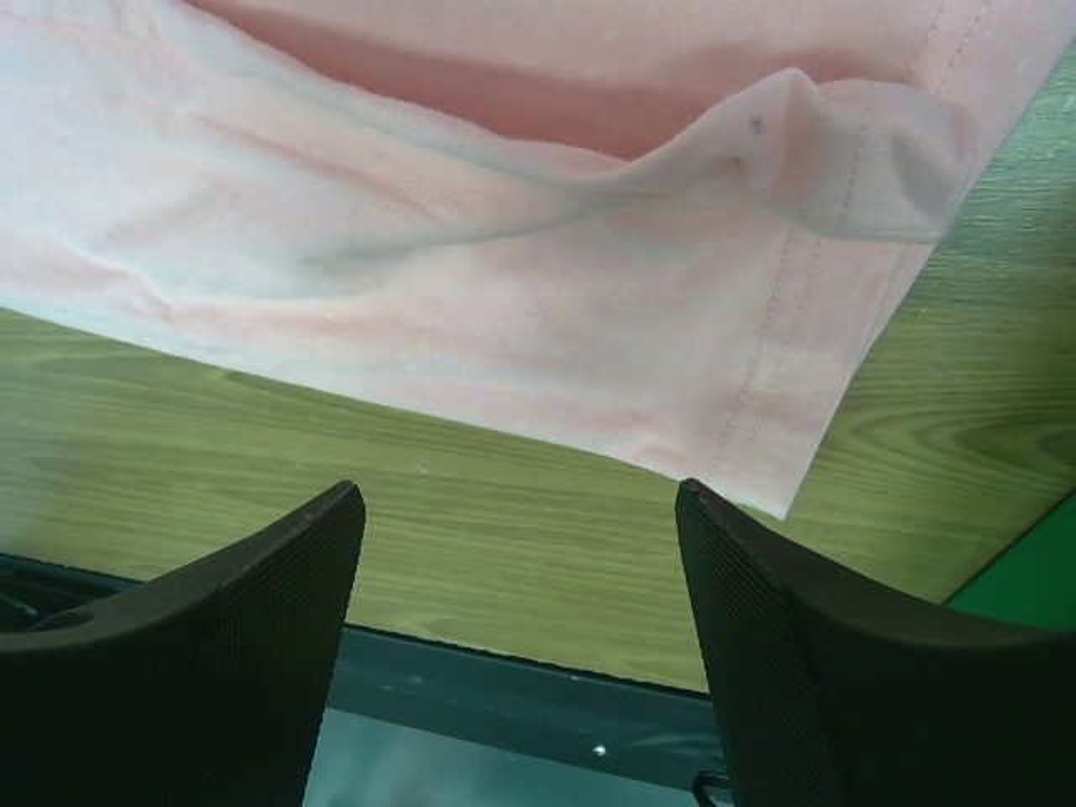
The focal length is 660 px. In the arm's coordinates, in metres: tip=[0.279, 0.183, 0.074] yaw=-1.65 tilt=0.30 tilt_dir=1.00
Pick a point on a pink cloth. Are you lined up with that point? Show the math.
Pink cloth: at (617, 227)
Going straight down, the gripper lands at: (575, 337)
Gap right in the image ≈ 0.010 m
Gap up in the image ≈ 0.036 m
Image right, in the arm's axes = (cos(yaw), sin(yaw)) = (cos(-1.65), sin(-1.65)) = (-0.079, -0.997)
Image up, in the arm's axes = (-sin(yaw), cos(yaw)) = (0.997, -0.079)
Move = gap right × image right + gap up × image up = 0.010 × (-0.079, -0.997) + 0.036 × (0.997, -0.079) = (0.035, -0.013) m
Goal = tip + move = (0.279, 0.183) + (0.035, -0.013) = (0.314, 0.170) m
Length of the move = √(0.035² + (-0.013)²) = 0.037 m
Lined up (within 0.02 m)? 0.037 ≥ 0.02, so no
